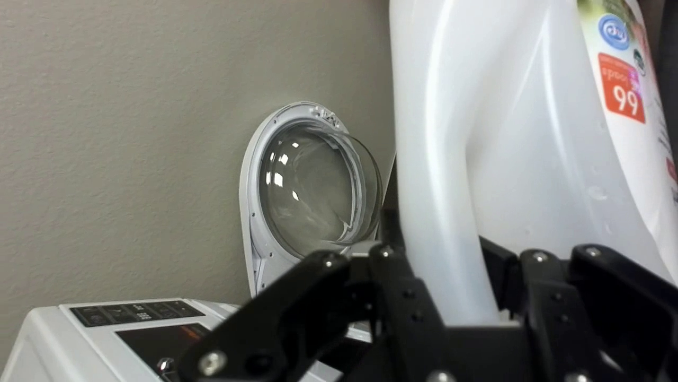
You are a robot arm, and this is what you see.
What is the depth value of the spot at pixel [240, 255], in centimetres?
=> Estimated at 95.3 centimetres.
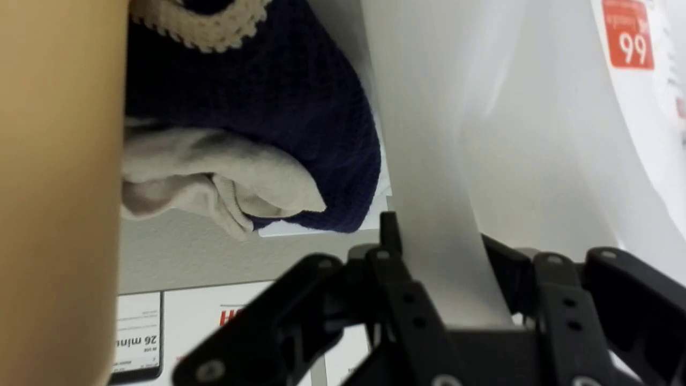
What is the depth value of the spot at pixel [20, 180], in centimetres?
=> Estimated at 8.6 centimetres.
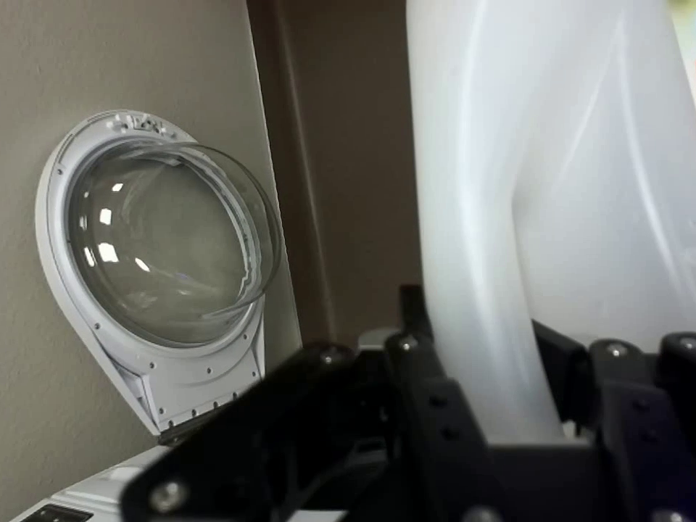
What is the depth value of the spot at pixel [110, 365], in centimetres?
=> Estimated at 79.7 centimetres.
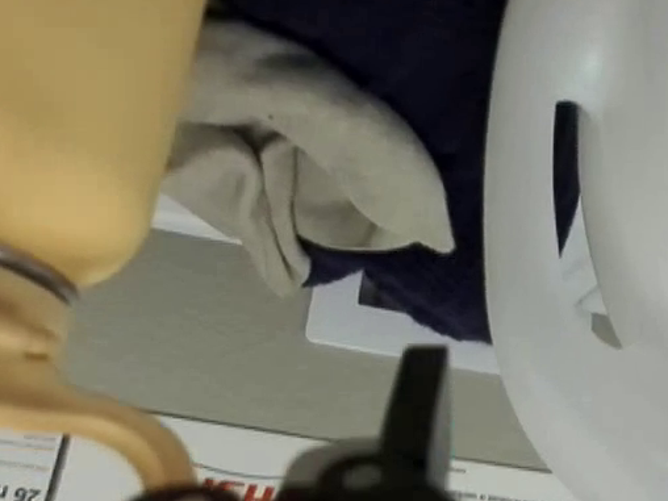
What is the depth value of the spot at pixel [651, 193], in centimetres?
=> Estimated at 27.4 centimetres.
